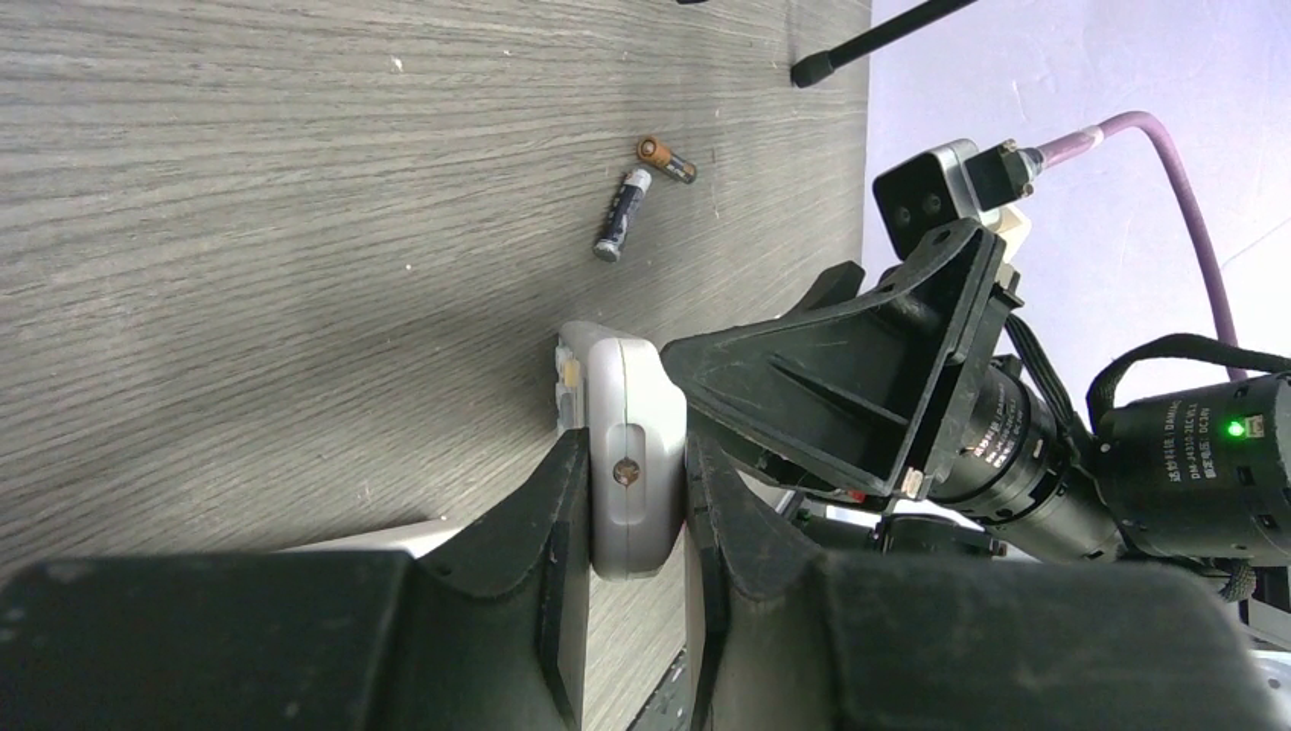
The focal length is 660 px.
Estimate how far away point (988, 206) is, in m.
0.261
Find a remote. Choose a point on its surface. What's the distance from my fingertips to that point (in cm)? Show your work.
Where the fingertips would meet: pixel (631, 448), depth: about 14.9 cm
Remote: pixel (624, 389), depth: about 12.2 cm
Forward = object depth - fingertip depth = 12.2 - 14.9 = -2.7 cm
Right of the fingertips: about -0.1 cm
Down from the fingertips: about -1.4 cm
Straight-line distance = sqrt(forward^2 + right^2 + down^2) = sqrt((-2.7)^2 + (-0.1)^2 + (-1.4)^2) = 3.0 cm
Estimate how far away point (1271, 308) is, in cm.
58.1
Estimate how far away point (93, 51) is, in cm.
11.7
